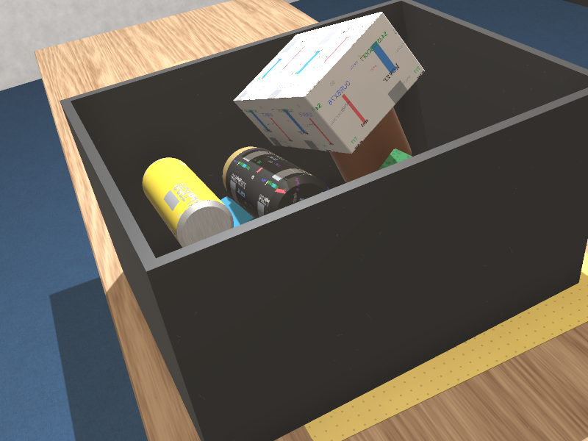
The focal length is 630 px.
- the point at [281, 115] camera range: 55.9 cm.
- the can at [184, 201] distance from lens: 56.1 cm.
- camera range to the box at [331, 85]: 49.3 cm.
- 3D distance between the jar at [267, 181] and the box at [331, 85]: 11.8 cm.
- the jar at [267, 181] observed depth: 57.2 cm.
